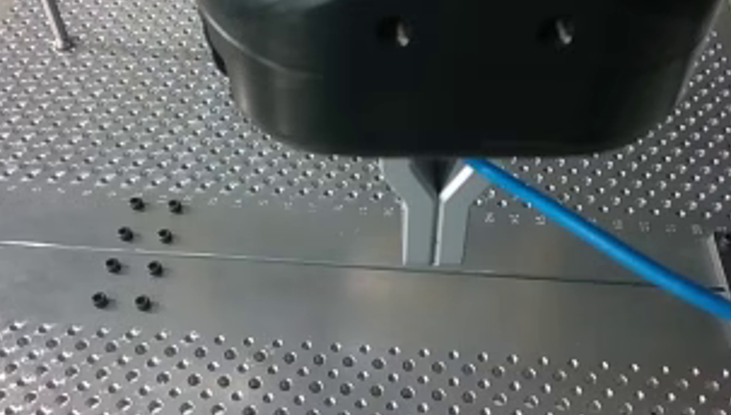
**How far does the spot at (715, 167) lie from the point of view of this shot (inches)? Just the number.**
24.0

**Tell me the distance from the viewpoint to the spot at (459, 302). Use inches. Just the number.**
20.6

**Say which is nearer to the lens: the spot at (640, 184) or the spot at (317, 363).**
spot at (317, 363)

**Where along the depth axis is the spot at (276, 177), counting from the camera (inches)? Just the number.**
23.7

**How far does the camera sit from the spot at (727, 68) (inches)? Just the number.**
27.4

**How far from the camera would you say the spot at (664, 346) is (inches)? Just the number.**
19.7

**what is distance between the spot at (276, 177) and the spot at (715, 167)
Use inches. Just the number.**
14.4

